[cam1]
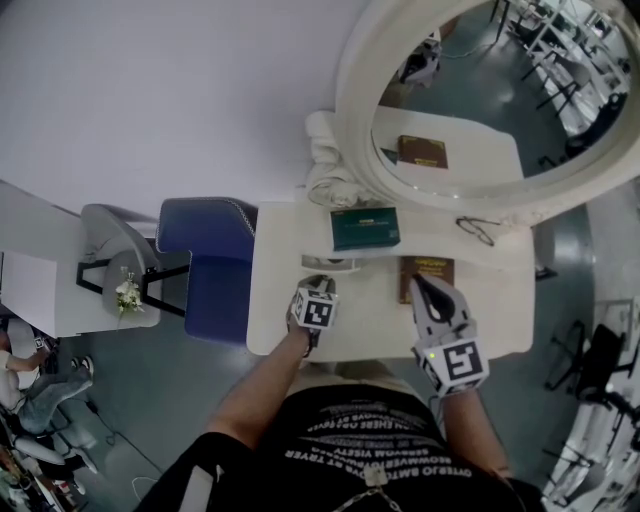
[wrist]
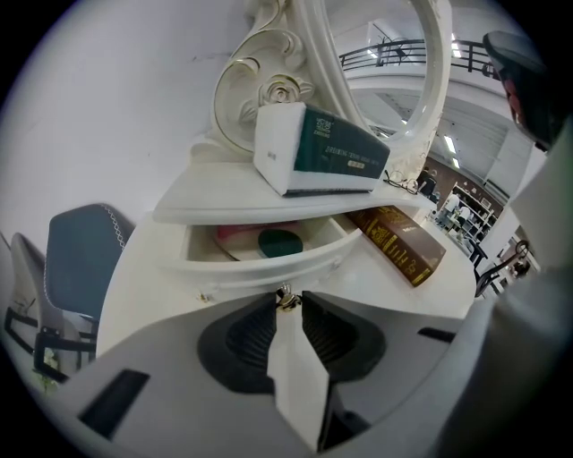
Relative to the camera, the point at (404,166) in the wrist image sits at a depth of 327 millimeters.
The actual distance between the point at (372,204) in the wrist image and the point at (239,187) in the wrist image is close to 176 millimeters.
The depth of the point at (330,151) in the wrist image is 102 millimeters.
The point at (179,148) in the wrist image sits 167 millimeters from the camera.
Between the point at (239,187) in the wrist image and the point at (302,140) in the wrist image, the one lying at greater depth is the point at (239,187) in the wrist image.
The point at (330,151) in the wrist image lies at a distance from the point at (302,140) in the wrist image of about 31 millimeters.
